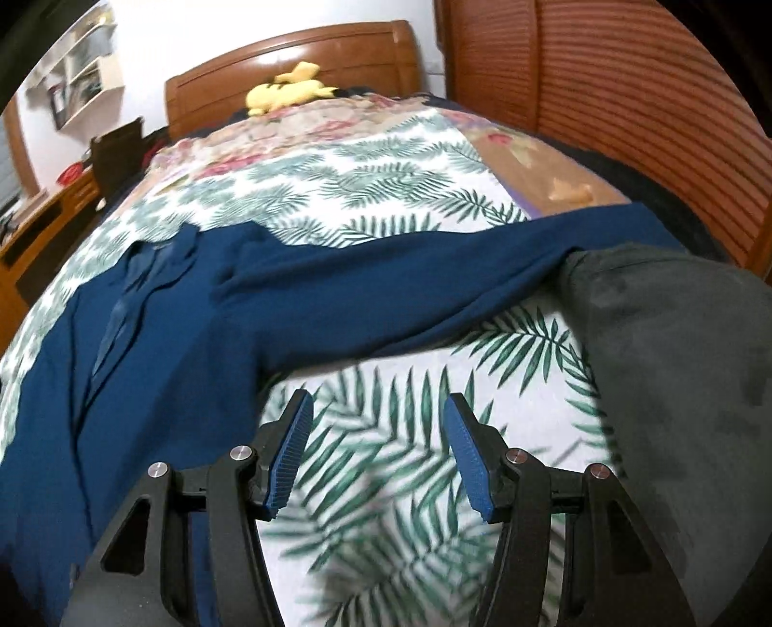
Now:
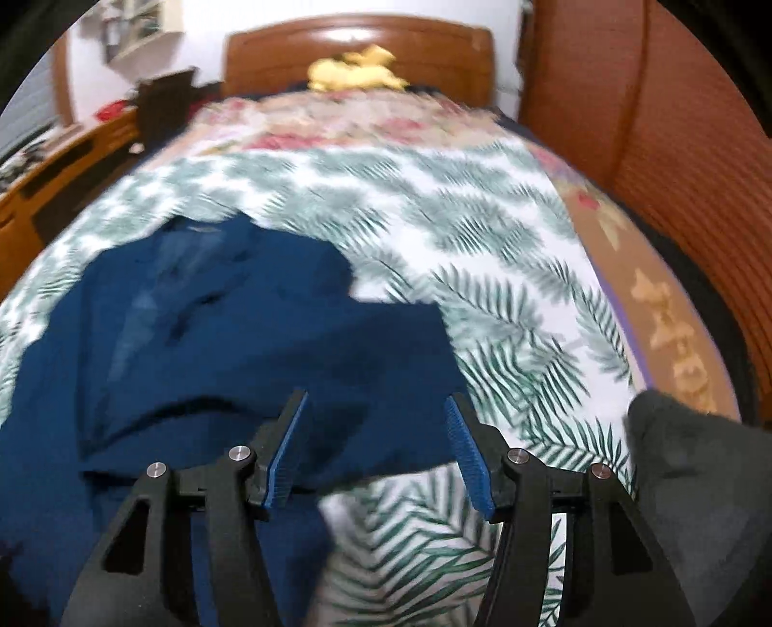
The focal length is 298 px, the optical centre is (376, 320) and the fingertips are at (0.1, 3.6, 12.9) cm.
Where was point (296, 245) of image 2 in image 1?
[229, 232]
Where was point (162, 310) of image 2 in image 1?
[129, 306]
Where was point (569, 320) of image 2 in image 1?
[478, 230]
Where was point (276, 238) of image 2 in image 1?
[214, 232]
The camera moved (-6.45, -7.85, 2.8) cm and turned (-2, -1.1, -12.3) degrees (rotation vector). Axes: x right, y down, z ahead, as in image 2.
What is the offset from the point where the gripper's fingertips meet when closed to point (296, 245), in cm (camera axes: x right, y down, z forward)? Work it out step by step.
Match in image 1: (229, 232)
Lens distortion: too large to triangulate
Depth by eye ≈ 30.1 cm
Right of the camera ≈ -8.5 cm
Down from the camera ≈ -8.0 cm
From the fingertips = (right, down, depth) - fingertips = (-8.5, -8.0, 30.1) - (0.1, 3.6, 12.9) = (-8.6, -11.6, 17.2) cm
Would the fingertips close on that exact spot? no
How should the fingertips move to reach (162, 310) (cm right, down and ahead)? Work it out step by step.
Match in image 1: (129, 306)
Lens distortion: too large to triangulate
Depth by eye ≈ 25.3 cm
Right of the camera ≈ -22.5 cm
Down from the camera ≈ -1.1 cm
From the fingertips = (right, down, depth) - fingertips = (-22.5, -1.1, 25.3) - (0.1, 3.6, 12.9) = (-22.6, -4.7, 12.4) cm
Would the fingertips close on that exact spot? no
